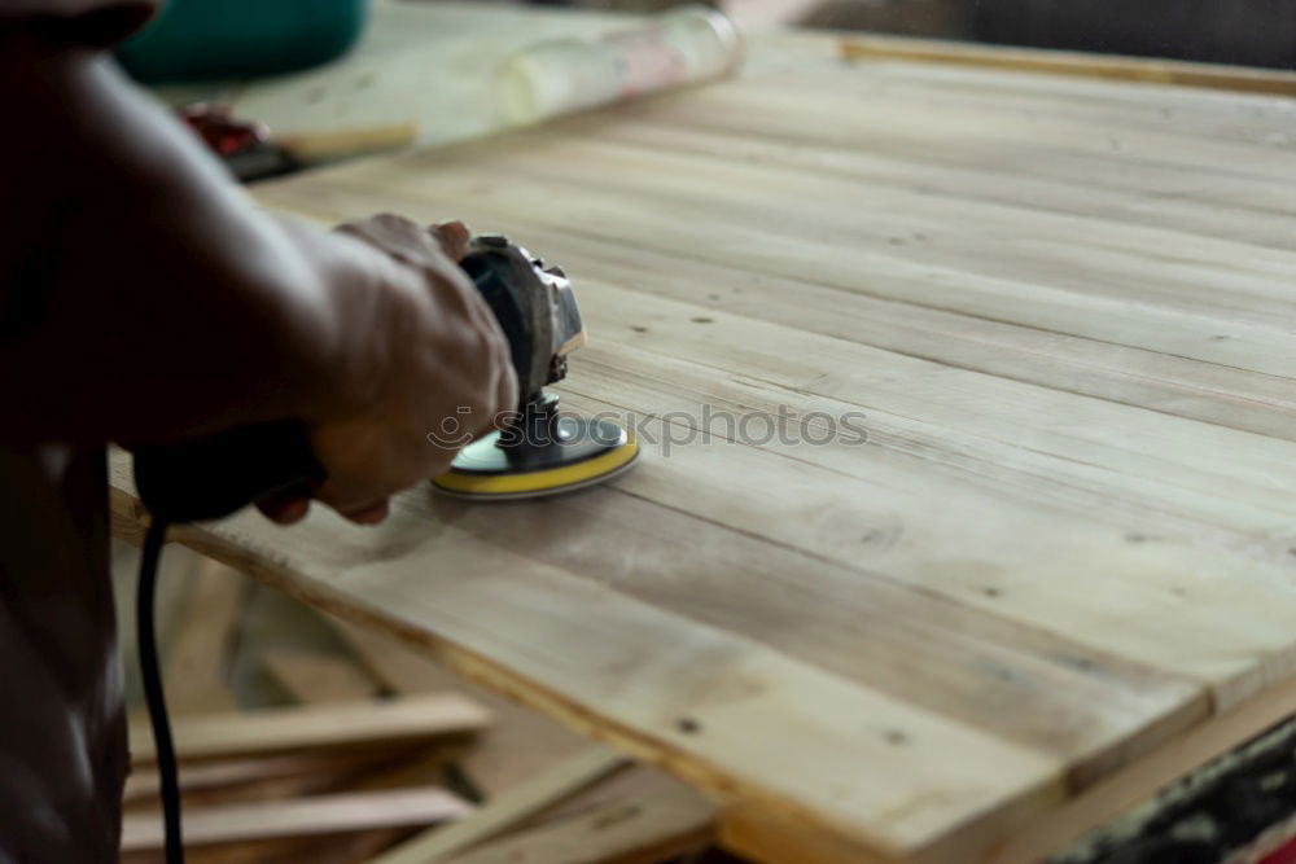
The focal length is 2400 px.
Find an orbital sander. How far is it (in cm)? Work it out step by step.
Position in the image: (477, 468)
Opposite edges: (143, 499), (582, 343)
Apparent size = √((582 - 143)² + (499 - 343)²) = 466 px
Real size ≈ 25.9 cm
Depth = focal length · real size / apparent size = 2400 · 25.9 / 466 = 133.4 cm
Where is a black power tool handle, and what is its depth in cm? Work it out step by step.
Position in the image: (226, 472)
Opposite edges: (136, 488), (314, 454)
Apparent size = √((314 - 136)² + (488 - 454)²) = 181 px
Real size ≈ 9.3 cm
Depth = focal length · real size / apparent size = 2400 · 9.3 / 181 = 123.3 cm
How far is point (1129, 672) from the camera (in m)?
1.166
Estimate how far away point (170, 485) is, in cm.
125.6
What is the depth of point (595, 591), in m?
1.262
